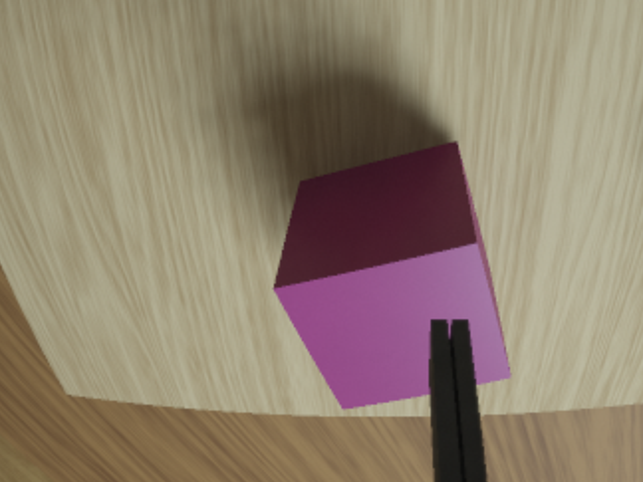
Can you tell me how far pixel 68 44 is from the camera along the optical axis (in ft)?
0.61

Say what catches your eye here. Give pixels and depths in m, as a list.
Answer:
- cube [387,274]: 0.156 m

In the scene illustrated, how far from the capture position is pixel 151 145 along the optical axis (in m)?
0.21

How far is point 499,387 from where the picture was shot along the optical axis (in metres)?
0.27

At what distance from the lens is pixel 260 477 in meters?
0.34

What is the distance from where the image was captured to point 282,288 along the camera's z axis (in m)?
0.16
